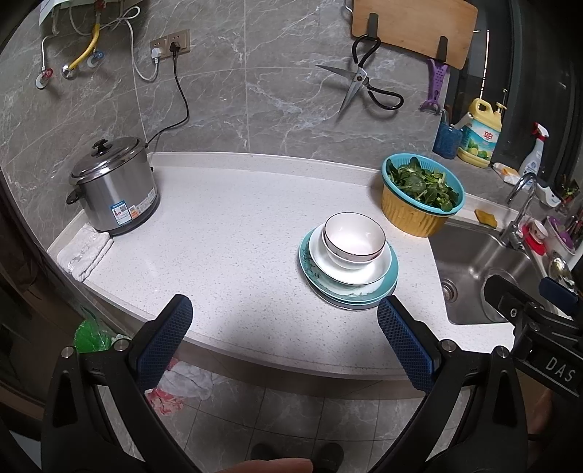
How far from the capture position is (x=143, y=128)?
2.465ft

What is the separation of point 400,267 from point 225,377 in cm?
107.3

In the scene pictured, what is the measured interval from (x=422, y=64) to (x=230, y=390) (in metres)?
1.609

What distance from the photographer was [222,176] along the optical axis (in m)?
0.766

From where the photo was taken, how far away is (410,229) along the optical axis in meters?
0.559

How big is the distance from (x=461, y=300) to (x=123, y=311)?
1.112 metres

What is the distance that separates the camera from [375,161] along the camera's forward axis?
68.9 centimetres

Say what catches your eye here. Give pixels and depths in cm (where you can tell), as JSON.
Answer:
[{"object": "wider white bowl", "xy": [368, 271], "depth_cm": 41.0}, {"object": "yellow basin", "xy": [419, 197], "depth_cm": 51.6}, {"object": "steel rice cooker", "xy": [113, 189], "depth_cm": 45.5}, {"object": "folded cloth", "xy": [86, 251]}, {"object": "white counter", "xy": [237, 237], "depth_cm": 55.1}]

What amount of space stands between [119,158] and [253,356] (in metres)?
0.567

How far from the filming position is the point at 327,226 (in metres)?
0.420

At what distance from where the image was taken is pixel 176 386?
930mm

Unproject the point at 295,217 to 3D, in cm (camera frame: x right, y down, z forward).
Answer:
(2.6, -4.6, 61.0)

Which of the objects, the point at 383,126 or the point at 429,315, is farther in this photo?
the point at 383,126

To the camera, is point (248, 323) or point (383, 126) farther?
point (383, 126)

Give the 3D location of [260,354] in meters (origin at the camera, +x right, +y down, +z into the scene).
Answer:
(-0.044, 0.210, 0.350)

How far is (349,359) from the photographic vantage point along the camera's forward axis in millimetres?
342

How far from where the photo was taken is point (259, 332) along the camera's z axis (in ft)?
1.251
